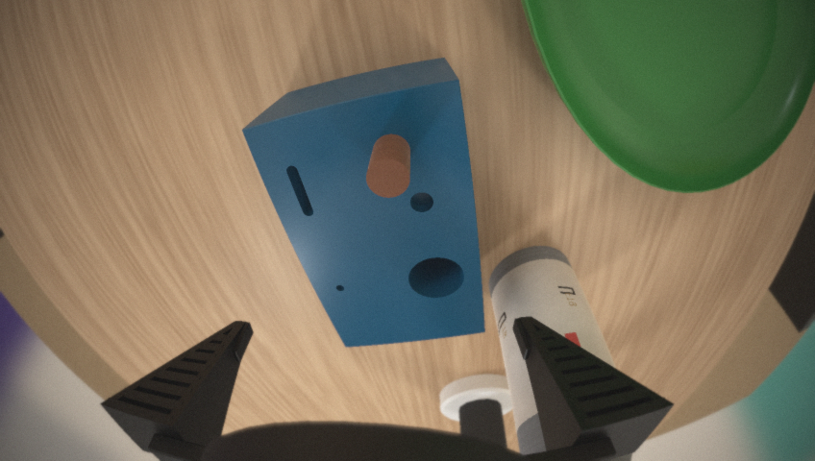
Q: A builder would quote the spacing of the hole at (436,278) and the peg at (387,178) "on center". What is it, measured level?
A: 0.07 metres.
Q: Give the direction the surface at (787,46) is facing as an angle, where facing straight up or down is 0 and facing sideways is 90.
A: 32°.
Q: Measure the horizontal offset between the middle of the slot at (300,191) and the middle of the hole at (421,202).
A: 0.05 metres.
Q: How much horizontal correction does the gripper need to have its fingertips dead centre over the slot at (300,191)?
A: 0.04 metres.
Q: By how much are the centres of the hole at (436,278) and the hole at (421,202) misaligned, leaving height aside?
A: 0.05 metres.
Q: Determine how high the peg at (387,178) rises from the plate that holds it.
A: 0.02 metres.
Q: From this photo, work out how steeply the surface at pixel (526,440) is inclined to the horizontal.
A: 90°.
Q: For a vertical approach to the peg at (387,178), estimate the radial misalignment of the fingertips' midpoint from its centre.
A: 0.04 metres.
